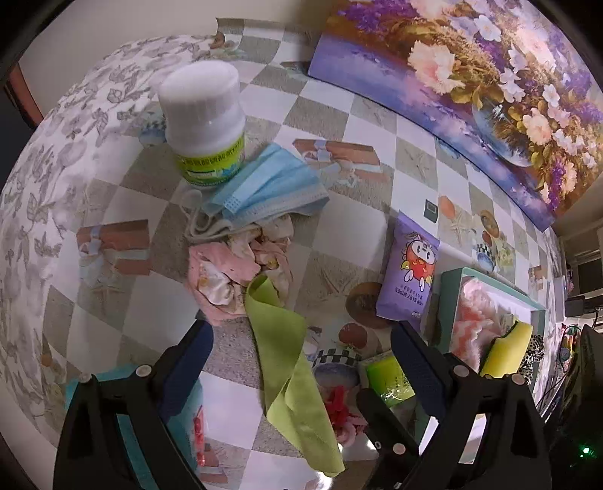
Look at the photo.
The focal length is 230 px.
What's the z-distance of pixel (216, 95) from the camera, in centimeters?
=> The z-distance from the camera to pixel (216, 95) is 9.6 cm.
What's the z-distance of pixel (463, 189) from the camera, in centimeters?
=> The z-distance from the camera to pixel (463, 189) is 25.6 cm.
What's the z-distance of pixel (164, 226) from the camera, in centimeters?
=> The z-distance from the camera to pixel (164, 226) is 17.2 cm.
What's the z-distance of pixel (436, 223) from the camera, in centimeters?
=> The z-distance from the camera to pixel (436, 223) is 22.9 cm.
